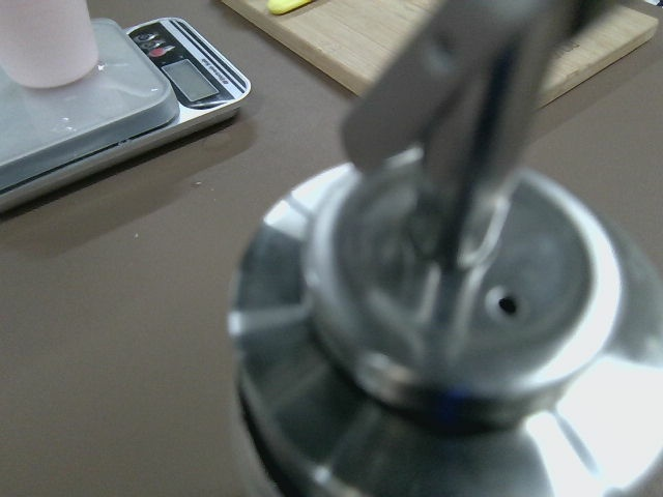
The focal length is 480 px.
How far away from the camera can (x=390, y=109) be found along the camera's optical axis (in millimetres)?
80

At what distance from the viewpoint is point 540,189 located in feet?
0.401

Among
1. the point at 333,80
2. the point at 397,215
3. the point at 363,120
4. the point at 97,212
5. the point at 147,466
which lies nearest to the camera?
the point at 363,120

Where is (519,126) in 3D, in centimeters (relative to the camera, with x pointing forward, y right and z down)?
(7.5, 2.9, -1.9)

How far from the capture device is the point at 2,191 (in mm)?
274

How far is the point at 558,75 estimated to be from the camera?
1.110ft

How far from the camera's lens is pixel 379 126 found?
0.276ft

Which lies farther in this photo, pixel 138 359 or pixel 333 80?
pixel 333 80

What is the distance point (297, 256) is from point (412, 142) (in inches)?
2.05

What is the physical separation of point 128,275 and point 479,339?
215 mm

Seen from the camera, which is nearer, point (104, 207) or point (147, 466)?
point (147, 466)

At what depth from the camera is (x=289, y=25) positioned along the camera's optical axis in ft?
1.303

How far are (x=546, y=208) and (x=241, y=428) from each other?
0.156m

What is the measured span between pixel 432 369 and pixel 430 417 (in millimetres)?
11

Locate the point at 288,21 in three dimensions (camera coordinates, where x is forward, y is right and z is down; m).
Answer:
(0.401, -0.037, -0.189)

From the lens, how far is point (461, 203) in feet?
0.292

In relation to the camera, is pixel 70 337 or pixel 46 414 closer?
pixel 46 414

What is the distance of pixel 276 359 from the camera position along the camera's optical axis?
10.8cm

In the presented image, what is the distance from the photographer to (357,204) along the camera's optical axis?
118mm

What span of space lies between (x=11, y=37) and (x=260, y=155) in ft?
0.512

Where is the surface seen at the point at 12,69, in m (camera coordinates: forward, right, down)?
(0.295, -0.198, -0.110)

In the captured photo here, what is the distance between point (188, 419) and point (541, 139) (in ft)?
0.902

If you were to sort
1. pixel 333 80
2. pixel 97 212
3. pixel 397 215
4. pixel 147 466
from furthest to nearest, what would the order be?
1. pixel 333 80
2. pixel 97 212
3. pixel 147 466
4. pixel 397 215
